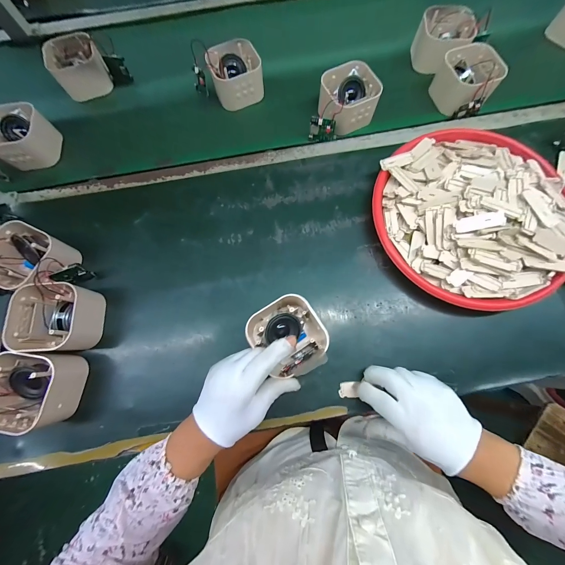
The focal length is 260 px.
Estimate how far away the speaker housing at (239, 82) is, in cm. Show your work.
Edge pixels: (227, 41), (249, 106)
Actual size ≈ 12.7 cm
Apparent size = sqrt((249 - 227)^2 + (106 - 41)^2) = 69 px
Depth = focal length * actual size / apparent size = 260 * 12.7 / 69 = 47.9 cm
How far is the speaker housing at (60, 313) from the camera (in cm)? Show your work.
Edge pixels: (4, 317), (105, 317)
Actual size ≈ 14.1 cm
Apparent size = 105 - 4 = 101 px
Depth = focal length * actual size / apparent size = 260 * 14.1 / 101 = 36.3 cm
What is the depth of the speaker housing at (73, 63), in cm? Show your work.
Edge pixels: (60, 35), (92, 99)
Actual size ≈ 13.8 cm
Apparent size = sqrt((92 - 60)^2 + (99 - 35)^2) = 72 px
Depth = focal length * actual size / apparent size = 260 * 13.8 / 72 = 49.8 cm
